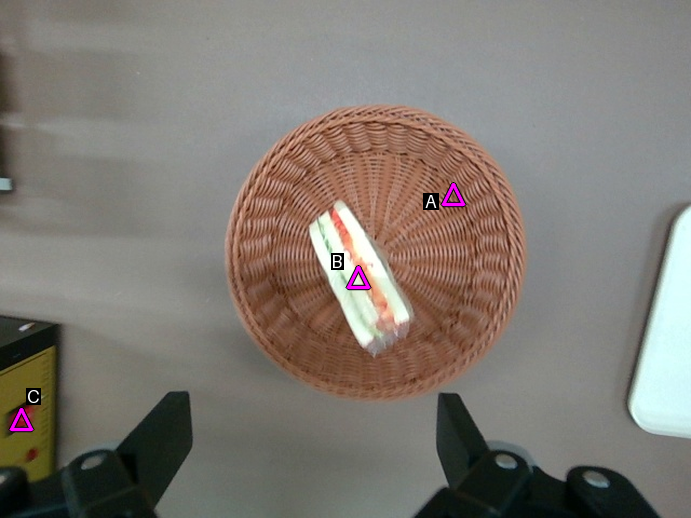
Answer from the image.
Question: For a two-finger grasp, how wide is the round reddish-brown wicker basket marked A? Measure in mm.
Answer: approx. 293mm

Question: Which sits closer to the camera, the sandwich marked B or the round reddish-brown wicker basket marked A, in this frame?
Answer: the sandwich

